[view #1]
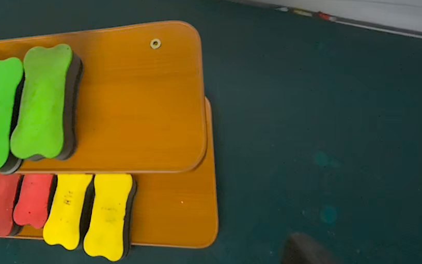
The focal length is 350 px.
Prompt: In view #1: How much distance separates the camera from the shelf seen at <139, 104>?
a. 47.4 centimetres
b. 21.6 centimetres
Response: b.

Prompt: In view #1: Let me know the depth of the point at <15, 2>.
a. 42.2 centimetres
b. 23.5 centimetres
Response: a.

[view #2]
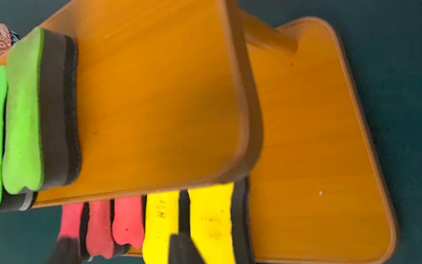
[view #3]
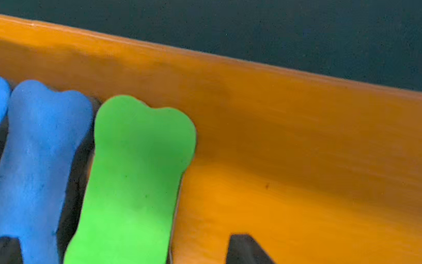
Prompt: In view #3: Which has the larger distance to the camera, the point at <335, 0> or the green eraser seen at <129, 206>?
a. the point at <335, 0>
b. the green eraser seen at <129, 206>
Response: a.

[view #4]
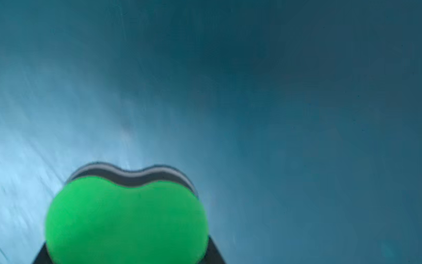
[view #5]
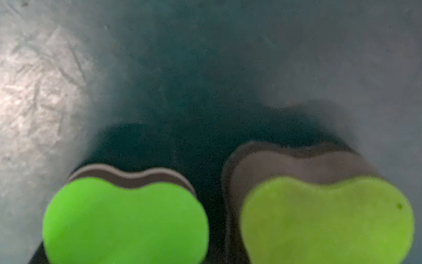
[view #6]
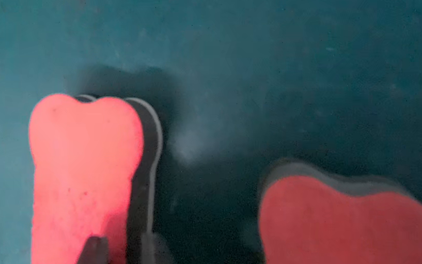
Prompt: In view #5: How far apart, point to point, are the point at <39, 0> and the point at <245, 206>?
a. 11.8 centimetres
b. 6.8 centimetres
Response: b.

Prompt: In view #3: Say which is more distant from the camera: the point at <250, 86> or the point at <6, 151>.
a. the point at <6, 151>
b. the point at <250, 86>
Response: b.

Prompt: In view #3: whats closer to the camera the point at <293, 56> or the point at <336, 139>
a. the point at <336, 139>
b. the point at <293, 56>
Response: a.

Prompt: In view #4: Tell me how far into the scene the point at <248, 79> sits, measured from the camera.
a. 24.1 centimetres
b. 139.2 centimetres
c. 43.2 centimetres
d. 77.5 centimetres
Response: a.

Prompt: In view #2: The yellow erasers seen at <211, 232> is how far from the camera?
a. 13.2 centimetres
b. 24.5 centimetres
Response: b.

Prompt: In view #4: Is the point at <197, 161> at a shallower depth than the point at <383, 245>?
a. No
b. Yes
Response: b.

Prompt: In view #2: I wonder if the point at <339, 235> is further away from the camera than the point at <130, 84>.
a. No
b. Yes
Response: b.

